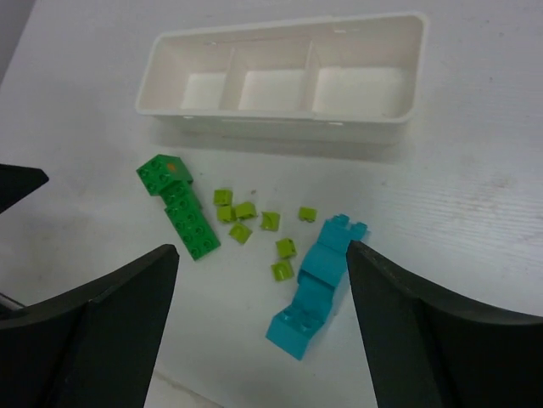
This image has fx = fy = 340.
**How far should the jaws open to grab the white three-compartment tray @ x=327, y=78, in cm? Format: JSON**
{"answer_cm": 10.7}

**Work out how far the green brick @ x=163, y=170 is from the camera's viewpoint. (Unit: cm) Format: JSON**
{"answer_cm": 33.5}

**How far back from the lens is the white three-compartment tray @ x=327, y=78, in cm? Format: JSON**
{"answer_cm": 34.5}

